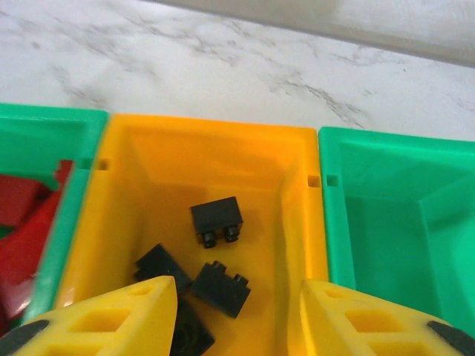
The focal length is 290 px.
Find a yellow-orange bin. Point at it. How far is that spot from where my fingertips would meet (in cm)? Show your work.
Where the fingertips would meet: at (239, 293), depth ≈ 9.3 cm
Yellow-orange bin: at (162, 166), depth ≈ 20.1 cm
Ahead = object depth - fingertip depth = 20.1 - 9.3 = 10.8 cm
Right of the fingertips ≈ -5.2 cm
Down from the fingertips ≈ -4.6 cm
Distance = sqrt(ahead^2 + right^2 + down^2) = sqrt(10.8^2 + (-5.2)^2 + (-4.6)^2) = 12.8 cm
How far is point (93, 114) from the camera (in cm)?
16.7
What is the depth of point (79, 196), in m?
0.145
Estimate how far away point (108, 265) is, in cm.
15.4
